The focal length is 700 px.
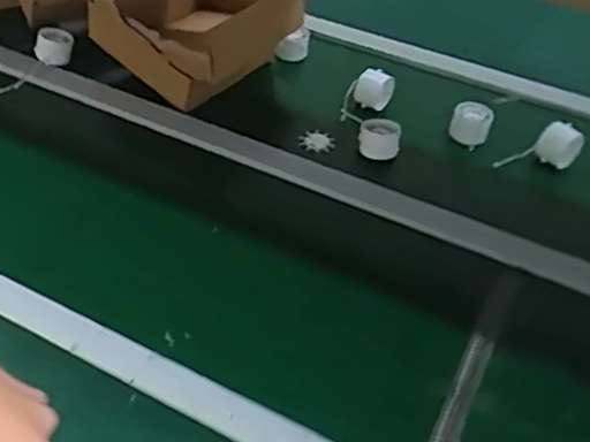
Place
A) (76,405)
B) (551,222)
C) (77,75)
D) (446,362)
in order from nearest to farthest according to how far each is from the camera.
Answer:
(76,405)
(446,362)
(551,222)
(77,75)

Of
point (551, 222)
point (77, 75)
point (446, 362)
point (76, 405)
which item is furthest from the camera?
point (77, 75)

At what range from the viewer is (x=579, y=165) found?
88.9 cm

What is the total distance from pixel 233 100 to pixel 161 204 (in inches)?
10.94

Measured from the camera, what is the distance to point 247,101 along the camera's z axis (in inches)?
41.43

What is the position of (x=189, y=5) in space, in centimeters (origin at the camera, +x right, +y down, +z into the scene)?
(-16.3, -33.4, 108.0)

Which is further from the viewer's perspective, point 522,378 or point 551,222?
point 551,222

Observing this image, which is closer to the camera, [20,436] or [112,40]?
[20,436]

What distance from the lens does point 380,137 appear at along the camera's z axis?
0.895m

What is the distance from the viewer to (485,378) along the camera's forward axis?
70.1cm

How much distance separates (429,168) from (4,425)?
0.630 meters

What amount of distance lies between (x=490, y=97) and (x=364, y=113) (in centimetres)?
18.9

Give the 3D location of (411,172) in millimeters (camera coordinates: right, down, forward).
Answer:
(150, -63, 917)

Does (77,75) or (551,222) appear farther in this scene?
(77,75)

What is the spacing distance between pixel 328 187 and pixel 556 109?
34.8cm

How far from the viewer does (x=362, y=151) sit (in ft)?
3.002

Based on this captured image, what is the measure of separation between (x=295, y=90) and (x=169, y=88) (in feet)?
0.634

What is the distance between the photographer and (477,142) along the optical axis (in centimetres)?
94.4

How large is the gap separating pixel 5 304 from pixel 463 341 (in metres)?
0.463

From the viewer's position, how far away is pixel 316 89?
1024 mm

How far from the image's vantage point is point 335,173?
0.872 m

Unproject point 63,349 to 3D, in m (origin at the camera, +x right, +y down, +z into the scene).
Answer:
(-0.225, 0.125, 0.675)

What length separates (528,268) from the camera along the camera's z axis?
792mm
